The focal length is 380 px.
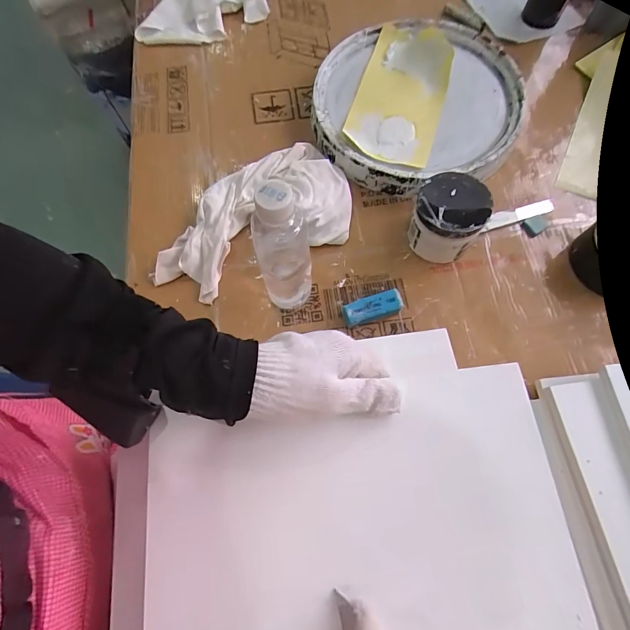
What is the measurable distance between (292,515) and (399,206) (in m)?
0.396

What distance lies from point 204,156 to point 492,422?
49.8cm

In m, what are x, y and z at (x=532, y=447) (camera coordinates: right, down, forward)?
(0.157, 0.096, 0.275)

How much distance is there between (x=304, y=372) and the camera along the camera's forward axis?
0.254 metres

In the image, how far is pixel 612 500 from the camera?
338 mm

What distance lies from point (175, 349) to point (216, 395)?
39mm

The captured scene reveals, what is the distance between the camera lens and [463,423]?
0.282 m

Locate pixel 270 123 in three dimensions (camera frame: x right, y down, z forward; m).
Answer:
(-0.065, -0.282, 0.558)

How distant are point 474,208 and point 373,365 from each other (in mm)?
235

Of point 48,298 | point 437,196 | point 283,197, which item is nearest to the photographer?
point 48,298

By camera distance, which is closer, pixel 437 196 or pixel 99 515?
pixel 99 515

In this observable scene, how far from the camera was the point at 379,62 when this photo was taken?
550 mm

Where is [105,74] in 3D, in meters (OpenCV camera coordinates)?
(-0.587, -0.673, 1.064)

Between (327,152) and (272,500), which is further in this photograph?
(327,152)

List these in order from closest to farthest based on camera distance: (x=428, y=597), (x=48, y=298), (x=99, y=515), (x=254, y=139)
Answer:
(x=48, y=298) < (x=428, y=597) < (x=99, y=515) < (x=254, y=139)

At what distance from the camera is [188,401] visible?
0.254 meters

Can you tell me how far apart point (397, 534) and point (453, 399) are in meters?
0.103

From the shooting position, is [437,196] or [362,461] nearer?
[362,461]

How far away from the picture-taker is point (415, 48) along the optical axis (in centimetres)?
53.8

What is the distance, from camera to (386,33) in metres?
0.549

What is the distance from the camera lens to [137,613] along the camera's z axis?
0.270 metres

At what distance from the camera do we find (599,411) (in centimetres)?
35.9

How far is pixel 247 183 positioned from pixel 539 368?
1.378 ft
